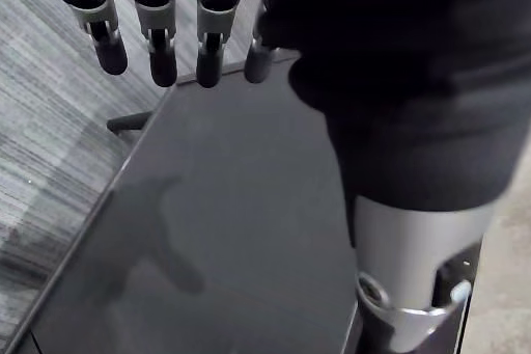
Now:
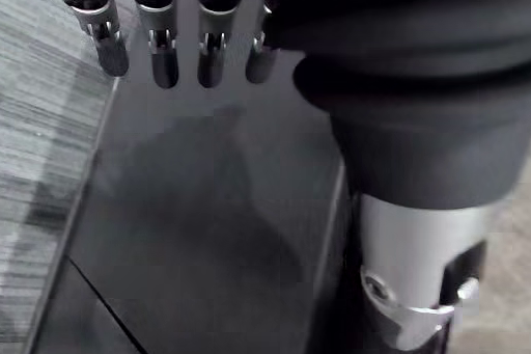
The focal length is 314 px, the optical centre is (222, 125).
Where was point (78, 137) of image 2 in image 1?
[67, 191]
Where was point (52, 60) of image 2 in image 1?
[64, 112]
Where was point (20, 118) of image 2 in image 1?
[16, 162]
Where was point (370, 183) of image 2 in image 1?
on the gripper
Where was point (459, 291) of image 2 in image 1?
on the gripper
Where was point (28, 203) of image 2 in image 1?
out of view
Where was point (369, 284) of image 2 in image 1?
on the gripper
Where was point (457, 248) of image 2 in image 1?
on the gripper
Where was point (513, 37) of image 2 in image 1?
on the gripper
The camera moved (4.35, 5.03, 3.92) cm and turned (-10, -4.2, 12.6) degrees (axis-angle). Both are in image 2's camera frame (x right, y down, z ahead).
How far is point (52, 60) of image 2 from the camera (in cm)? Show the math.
In image 1: (64, 112)
Lens distortion: small
Without the rotation = (64, 112) rotated by (10, 4.2, -12.6) degrees = (85, 90)
Parallax in x = 85 - 52 = 33 px
Pixels from centre = 85 - 222 = -137 px
Depth = (focal length * move right - pixels from centre * move ahead) / parallax = (314 * 4.35 - (-137) * 3.92) / 33 = (1365.9 - (-537.04)) / 33 = 1902.94 / 33 = 57.7 cm
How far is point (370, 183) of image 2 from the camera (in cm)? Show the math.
In image 1: it moves with the camera, so can't triangulate
Depth: about 7.3 cm
